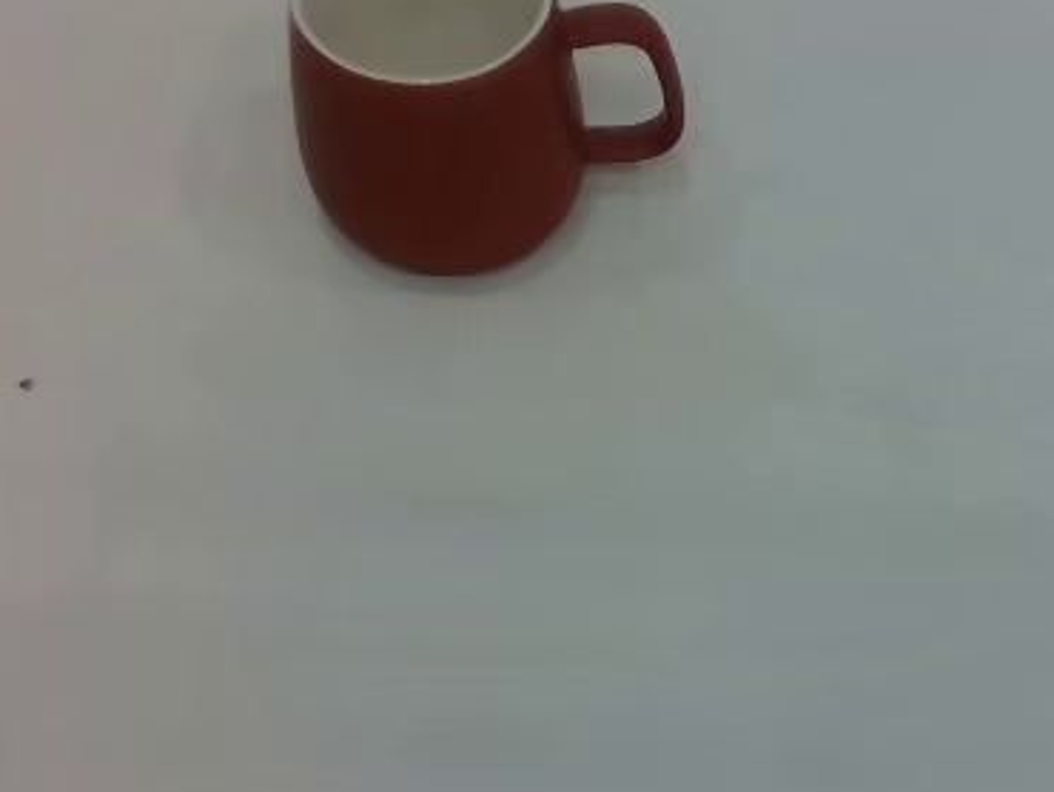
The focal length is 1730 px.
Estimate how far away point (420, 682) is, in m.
0.51
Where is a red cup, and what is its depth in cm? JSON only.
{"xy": [445, 143], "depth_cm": 52.2}
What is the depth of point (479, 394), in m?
0.56
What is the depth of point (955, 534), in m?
0.54
